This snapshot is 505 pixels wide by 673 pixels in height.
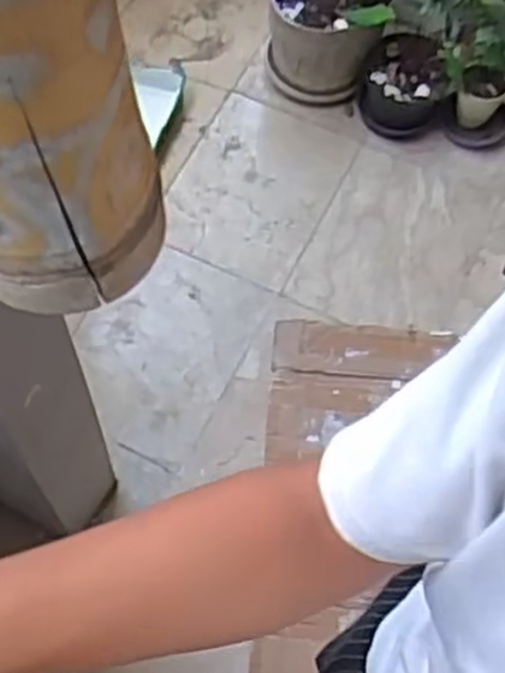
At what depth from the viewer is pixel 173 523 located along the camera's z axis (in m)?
0.371

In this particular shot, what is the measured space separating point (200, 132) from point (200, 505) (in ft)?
5.128

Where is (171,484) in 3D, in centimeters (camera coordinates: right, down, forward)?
(-14.3, 25.9, 147.2)

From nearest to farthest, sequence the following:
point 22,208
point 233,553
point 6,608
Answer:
point 22,208, point 6,608, point 233,553

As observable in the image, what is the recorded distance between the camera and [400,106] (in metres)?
1.758

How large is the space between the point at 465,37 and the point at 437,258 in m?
0.408

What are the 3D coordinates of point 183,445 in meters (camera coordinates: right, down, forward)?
(-0.126, 0.196, 1.523)

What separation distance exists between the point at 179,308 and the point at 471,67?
0.721m

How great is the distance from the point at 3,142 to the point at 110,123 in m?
0.027

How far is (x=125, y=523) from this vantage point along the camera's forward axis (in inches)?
14.59

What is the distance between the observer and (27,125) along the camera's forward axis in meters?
0.186

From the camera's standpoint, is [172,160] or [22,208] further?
[172,160]

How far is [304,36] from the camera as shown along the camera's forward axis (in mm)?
1685

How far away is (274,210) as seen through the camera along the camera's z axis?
174.2 centimetres

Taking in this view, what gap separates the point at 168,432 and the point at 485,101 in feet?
2.966

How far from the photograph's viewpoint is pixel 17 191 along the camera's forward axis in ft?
0.658

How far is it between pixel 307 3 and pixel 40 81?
1.603 meters

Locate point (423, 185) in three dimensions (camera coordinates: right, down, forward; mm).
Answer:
(333, -294, 1746)

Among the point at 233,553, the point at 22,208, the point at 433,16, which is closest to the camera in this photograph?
the point at 22,208

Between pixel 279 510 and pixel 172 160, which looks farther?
pixel 172 160

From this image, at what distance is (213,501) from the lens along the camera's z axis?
380 mm

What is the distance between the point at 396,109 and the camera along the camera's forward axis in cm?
177.0
